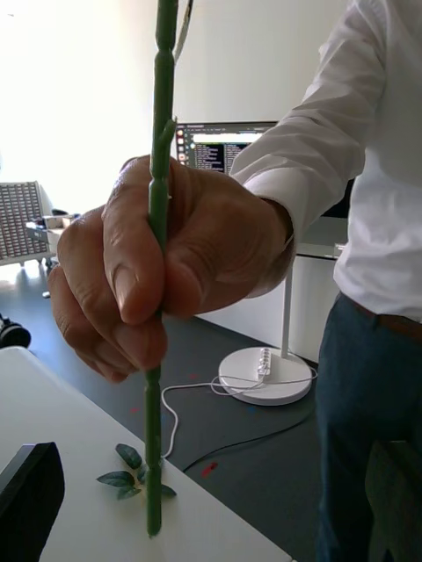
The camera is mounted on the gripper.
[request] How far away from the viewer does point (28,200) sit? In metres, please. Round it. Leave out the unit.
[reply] 4.0
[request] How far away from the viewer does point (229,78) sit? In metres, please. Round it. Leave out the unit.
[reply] 1.8
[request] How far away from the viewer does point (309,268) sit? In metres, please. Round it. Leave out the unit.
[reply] 1.9
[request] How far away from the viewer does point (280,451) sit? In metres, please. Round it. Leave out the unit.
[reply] 1.5
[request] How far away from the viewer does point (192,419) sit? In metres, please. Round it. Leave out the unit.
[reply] 1.7
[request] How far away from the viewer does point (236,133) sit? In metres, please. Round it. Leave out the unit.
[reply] 1.6
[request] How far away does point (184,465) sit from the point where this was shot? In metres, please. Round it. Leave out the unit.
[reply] 1.5
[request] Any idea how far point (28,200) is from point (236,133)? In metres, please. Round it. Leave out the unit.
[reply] 3.3
